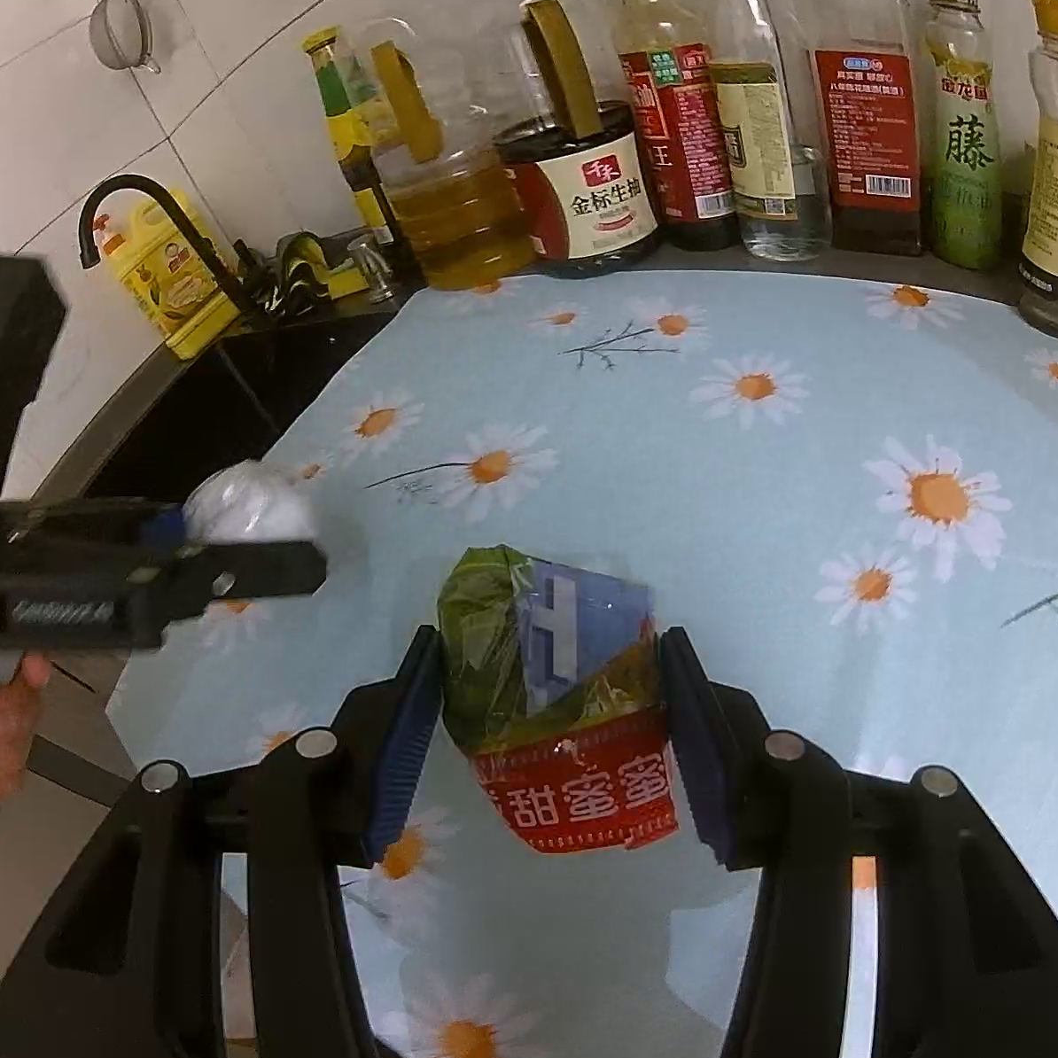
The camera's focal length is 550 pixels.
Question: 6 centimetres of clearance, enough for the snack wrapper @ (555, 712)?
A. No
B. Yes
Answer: B

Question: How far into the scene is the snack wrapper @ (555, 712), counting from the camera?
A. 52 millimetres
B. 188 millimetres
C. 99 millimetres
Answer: C

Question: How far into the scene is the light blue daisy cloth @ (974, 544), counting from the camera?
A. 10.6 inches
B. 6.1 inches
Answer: B

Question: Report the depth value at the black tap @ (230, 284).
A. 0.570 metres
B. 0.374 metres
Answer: A

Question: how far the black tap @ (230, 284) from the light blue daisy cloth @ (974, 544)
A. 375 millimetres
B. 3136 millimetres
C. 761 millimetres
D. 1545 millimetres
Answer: C

